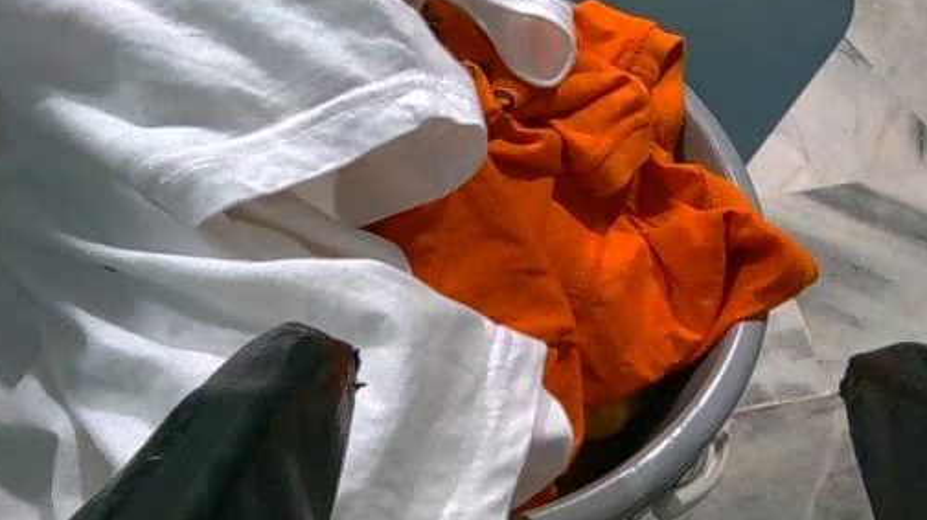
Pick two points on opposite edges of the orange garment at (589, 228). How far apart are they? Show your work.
True span: about 17.1 cm
Endpoints: (436, 1), (681, 364)
Span in the image = sqrt((681 - 436)^2 + (364 - 1)^2) = 438 px
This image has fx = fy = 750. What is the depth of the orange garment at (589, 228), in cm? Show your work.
Distance = focal length * true span / span in the image = 750 * 17.1 / 438 = 29.3 cm
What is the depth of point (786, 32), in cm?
40.8
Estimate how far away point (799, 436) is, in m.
0.938
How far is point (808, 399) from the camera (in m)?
0.965
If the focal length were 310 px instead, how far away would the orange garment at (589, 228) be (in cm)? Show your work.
Distance = focal length * true span / span in the image = 310 * 17.1 / 438 = 12.1 cm
